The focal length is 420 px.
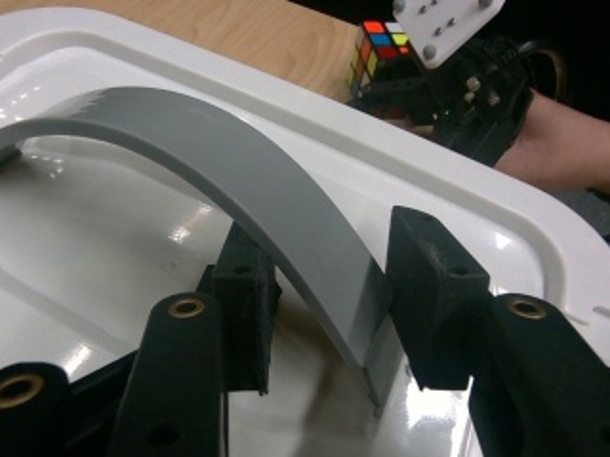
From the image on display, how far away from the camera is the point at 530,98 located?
0.245 m

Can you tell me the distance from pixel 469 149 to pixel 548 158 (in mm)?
67

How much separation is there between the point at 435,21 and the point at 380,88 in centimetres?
7.9

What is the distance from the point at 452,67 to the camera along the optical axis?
0.240m

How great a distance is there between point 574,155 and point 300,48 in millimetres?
260

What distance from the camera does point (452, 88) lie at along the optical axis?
0.817ft

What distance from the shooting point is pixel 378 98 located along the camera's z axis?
0.984ft

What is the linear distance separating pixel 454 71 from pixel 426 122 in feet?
0.197

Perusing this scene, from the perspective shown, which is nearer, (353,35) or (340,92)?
(340,92)

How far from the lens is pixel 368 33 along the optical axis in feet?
1.091

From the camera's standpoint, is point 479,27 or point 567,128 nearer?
point 479,27

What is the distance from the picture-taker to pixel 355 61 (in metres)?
0.362

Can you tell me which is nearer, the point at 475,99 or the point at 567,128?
the point at 475,99

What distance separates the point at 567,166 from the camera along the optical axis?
27.4 centimetres

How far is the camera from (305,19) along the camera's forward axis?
43.8 centimetres

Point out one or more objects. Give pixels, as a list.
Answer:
- glossy white plastic box lid (508, 218)

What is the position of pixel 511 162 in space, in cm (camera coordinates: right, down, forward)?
(13.6, -4.3, 27.5)

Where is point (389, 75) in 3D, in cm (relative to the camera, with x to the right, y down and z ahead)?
(6.3, -11.4, 30.9)
